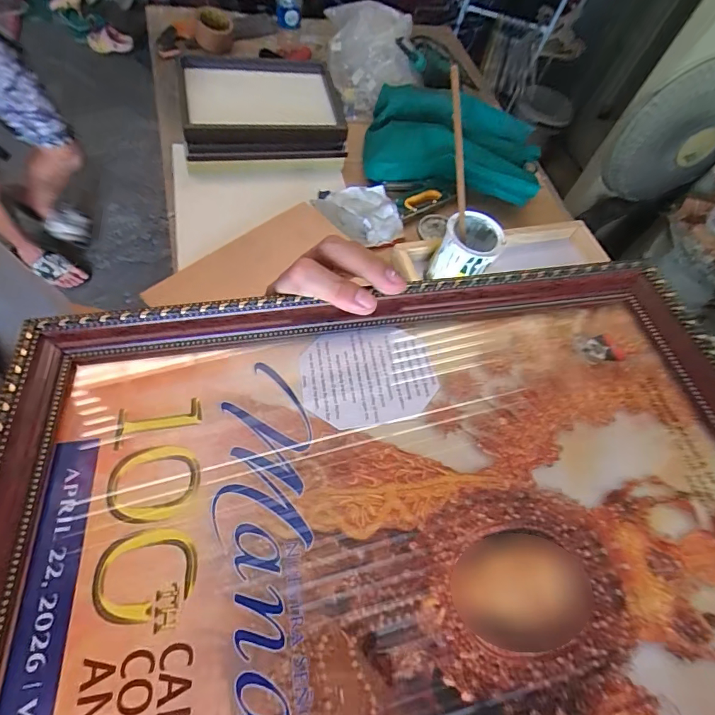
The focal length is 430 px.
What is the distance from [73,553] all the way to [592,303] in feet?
1.063

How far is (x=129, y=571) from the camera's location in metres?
0.193

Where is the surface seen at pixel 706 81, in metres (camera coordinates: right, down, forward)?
(0.915, -0.724, 1.138)

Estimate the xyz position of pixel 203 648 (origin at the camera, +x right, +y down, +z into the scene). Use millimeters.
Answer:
(-63, 120, 179)

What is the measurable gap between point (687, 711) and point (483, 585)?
0.086 m

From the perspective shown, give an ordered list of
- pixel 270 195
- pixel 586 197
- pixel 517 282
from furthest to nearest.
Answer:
pixel 586 197, pixel 270 195, pixel 517 282

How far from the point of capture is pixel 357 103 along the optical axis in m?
1.084

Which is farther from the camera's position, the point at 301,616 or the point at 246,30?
the point at 246,30

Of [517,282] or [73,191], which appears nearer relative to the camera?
[517,282]

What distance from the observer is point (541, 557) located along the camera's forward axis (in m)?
0.196

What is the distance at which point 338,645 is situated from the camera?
17.9 cm

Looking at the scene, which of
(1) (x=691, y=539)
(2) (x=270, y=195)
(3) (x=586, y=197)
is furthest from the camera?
(3) (x=586, y=197)

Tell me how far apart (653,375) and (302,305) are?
0.708 feet

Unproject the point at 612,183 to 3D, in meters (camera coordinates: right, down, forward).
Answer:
(0.831, -0.566, 1.412)

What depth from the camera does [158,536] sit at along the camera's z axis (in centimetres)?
20.1

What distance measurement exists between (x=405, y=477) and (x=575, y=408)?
4.24 inches

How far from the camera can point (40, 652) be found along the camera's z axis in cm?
17.6

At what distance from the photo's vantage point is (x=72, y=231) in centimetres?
156.6

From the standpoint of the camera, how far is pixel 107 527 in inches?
8.03

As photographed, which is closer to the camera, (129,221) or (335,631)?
(335,631)

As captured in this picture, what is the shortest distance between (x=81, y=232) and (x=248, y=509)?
1.761 metres

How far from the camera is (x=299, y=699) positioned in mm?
169

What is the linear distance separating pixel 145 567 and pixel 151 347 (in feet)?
0.389
